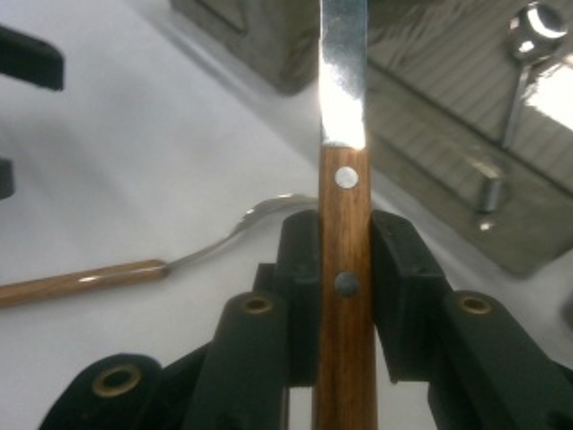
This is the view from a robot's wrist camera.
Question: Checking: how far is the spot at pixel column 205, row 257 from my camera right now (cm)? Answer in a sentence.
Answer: It's roughly 22.0 centimetres from the lens.

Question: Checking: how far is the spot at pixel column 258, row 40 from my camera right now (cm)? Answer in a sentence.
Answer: It's roughly 24.7 centimetres from the lens.

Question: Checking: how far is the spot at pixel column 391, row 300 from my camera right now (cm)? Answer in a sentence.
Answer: It's roughly 7.6 centimetres from the lens.

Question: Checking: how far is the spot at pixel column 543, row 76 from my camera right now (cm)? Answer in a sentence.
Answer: It's roughly 25.9 centimetres from the lens.

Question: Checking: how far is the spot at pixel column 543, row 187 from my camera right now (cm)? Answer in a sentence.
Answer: It's roughly 14.3 centimetres from the lens.

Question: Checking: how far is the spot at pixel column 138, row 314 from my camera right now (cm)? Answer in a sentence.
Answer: It's roughly 20.7 centimetres from the lens.

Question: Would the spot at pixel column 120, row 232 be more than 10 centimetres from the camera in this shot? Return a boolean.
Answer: True

